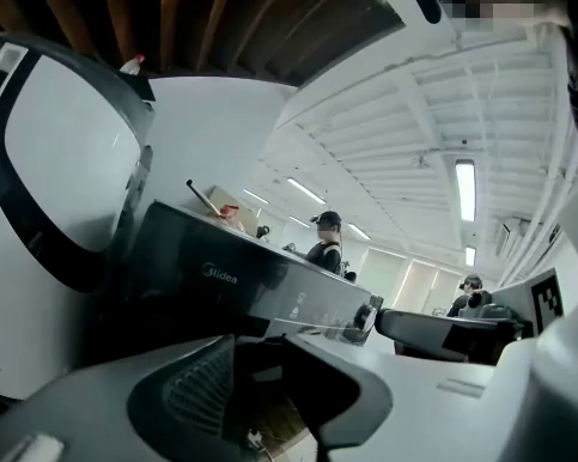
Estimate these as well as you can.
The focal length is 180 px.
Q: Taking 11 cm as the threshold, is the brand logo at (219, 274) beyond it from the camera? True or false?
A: True.
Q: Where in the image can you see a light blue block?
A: I'd need a view that shows the light blue block, and this one doesn't.
